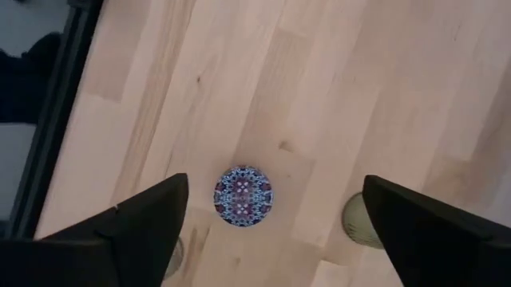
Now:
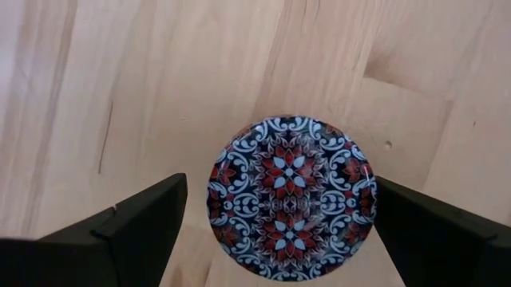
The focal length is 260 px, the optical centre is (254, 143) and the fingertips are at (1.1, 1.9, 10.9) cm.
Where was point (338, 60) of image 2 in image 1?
[268, 140]
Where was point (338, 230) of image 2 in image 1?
[259, 207]
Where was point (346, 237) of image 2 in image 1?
[262, 210]
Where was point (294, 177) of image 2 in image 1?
[244, 189]
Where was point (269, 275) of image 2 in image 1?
[234, 223]
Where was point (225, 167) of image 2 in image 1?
[220, 184]
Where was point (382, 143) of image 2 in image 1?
[286, 176]
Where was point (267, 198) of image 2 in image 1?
[234, 196]
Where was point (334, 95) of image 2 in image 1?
[265, 155]
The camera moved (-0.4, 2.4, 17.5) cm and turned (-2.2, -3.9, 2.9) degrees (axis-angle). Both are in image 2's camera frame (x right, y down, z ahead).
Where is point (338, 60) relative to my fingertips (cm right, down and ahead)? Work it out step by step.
In image 1: (268, 140)
Lens distortion: small
Corrected for the turn = (268, 140) rotated by (2.2, 3.9, -2.9) degrees = (285, 129)
Disparity in y = 129 − 60 = 69 px
Pixels from centre = 129 − 143 = -14 px
Depth = (focal length × move down − pixels from centre × move ahead) ÷ disparity = (260 × 2.4 − (-14) × 17.5) ÷ 69 = (624 − (-245)) ÷ 69 = 869 ÷ 69 = 12.6 cm
Right of the camera = (x − centre x) × depth ÷ focal length = (338 − 254) × 12.6 ÷ 260 = 4.1 cm
Down from the camera = (y − centre y) × depth ÷ focal length = (60 − 143) × 12.6 ÷ 260 = -4.0 cm
Offset = (right, down, depth) − fingertips = (4.1, -4.0, 12.6) − (1.1, 1.9, 10.9) = (3.0, -5.9, 1.7) cm
Between the fingers? no
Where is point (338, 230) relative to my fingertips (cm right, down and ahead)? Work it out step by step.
In image 1: (259, 207)
Lens distortion: small
Corrected for the turn = (259, 207) rotated by (2.2, 3.9, -2.9) degrees = (280, 196)
Disparity in x = 280 − 338 = -58 px
Pixels from centre = 280 − 254 = 26 px
Depth = (focal length × move right − pixels from centre × move ahead) ÷ disparity = (260 × (-0.4) − 26 × 17.5) ÷ (-58) = (-104 − 455) ÷ (-58) = -559 ÷ (-58) = 9.6 cm
Right of the camera = (x − centre x) × depth ÷ focal length = (338 − 254) × 9.6 ÷ 260 = 3.1 cm
Down from the camera = (y − centre y) × depth ÷ focal length = (230 − 143) × 9.6 ÷ 260 = 3.2 cm
Offset = (right, down, depth) − fingertips = (3.1, 3.2, 9.6) − (1.1, 1.9, 10.9) = (2.0, 1.3, -1.3) cm
Between the fingers? maybe
